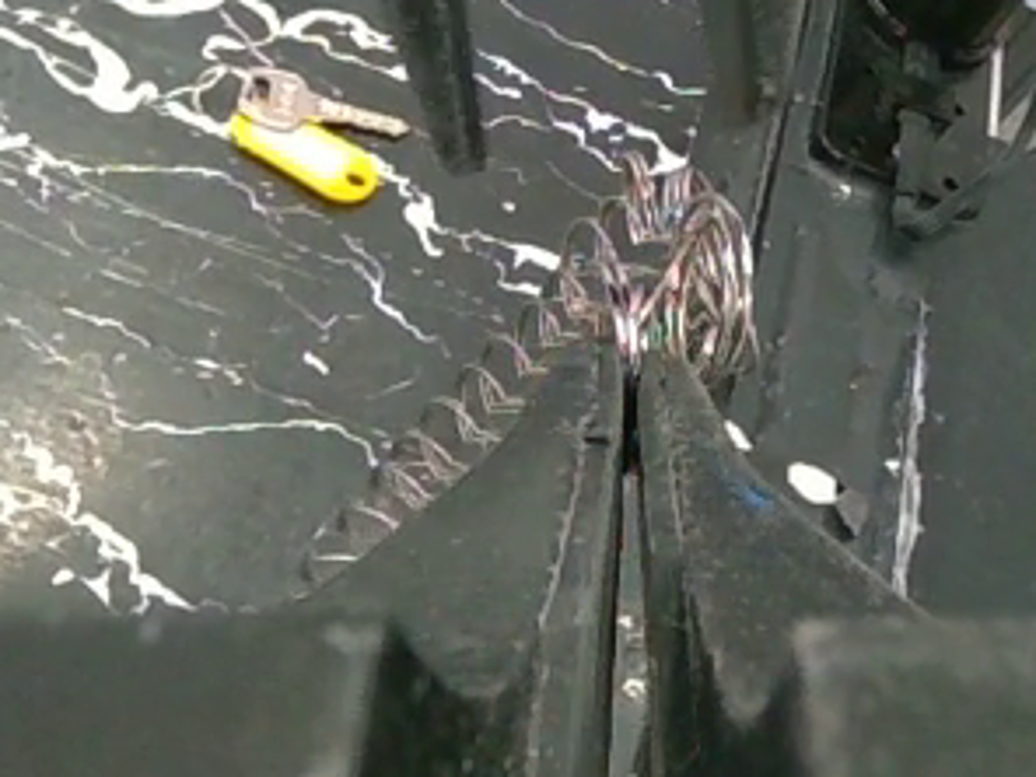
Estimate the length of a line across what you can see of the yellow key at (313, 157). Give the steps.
True size: about 4.7 cm
Edges: (239, 116), (373, 190)
Size in the image = sqrt((373 - 239)^2 + (190 - 116)^2) = 153 px
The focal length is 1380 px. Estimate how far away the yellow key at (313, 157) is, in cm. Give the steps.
Distance = focal length * true size / size in the image = 1380 * 4.7 / 153 = 42.4 cm
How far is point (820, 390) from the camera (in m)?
0.455
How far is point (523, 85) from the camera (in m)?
0.478
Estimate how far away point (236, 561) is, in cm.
35.1
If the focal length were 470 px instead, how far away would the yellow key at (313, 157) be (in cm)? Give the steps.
Distance = focal length * true size / size in the image = 470 * 4.7 / 153 = 14.4 cm
